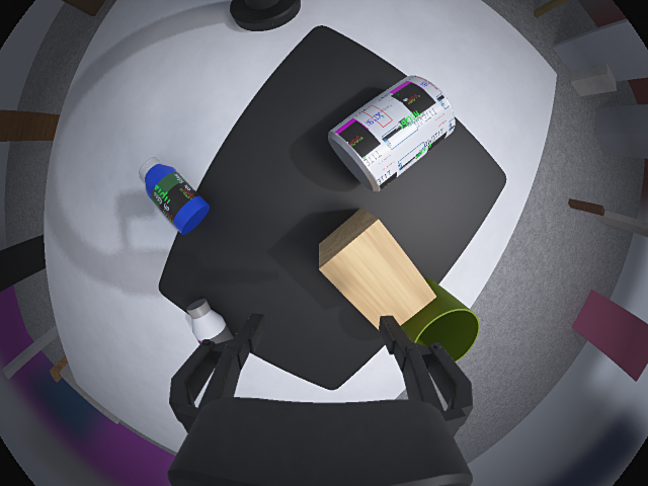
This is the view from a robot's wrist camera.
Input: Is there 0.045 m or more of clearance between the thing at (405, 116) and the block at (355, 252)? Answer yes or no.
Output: No
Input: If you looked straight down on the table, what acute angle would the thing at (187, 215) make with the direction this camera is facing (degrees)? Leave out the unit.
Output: 40
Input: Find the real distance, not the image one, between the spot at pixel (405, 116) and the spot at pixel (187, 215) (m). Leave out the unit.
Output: 0.227
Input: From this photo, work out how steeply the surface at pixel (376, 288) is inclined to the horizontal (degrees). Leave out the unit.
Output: 0
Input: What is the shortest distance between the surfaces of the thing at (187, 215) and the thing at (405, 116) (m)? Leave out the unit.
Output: 0.146
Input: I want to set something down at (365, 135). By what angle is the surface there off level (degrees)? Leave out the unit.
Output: 20
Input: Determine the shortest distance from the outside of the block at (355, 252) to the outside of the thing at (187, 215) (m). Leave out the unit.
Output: 0.133
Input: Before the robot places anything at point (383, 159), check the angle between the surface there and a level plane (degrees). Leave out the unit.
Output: 20
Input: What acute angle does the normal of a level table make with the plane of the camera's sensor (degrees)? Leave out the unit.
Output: 75
